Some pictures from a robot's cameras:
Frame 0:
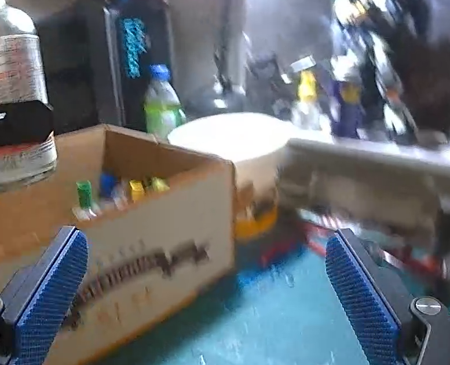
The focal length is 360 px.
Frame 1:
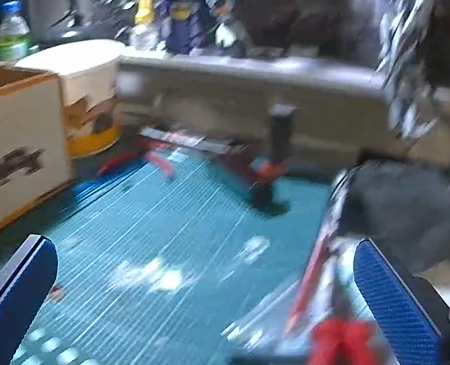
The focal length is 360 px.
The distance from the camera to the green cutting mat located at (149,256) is 34.0 cm.
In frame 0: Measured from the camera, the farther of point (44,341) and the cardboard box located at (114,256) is the cardboard box located at (114,256).
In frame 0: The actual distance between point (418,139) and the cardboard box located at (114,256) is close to 41.0 cm.
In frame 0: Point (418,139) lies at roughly 44.5 cm from the camera.
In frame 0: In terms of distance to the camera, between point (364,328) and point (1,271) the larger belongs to point (1,271).
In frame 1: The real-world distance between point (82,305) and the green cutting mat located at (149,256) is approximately 8.5 cm.
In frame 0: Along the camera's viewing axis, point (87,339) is 30.0 cm out.
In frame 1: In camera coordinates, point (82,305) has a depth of 27.8 cm.
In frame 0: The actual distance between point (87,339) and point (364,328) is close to 29.0 cm.
